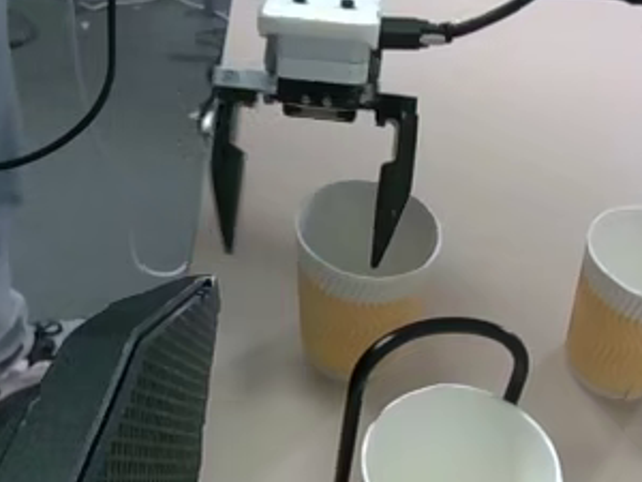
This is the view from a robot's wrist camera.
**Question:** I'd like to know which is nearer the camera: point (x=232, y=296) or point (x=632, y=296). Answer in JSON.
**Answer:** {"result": "point (x=632, y=296)"}

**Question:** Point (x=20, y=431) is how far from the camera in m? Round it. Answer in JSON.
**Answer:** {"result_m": 0.07}

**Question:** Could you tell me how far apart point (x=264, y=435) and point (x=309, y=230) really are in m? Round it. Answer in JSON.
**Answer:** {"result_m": 0.10}

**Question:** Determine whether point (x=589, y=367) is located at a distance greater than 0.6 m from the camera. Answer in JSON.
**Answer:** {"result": false}

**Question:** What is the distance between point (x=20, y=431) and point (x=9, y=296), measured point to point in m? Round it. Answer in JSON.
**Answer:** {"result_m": 1.15}

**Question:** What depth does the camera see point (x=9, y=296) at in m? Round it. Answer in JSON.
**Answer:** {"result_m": 1.15}

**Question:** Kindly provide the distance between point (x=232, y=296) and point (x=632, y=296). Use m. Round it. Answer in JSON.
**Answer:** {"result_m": 0.22}

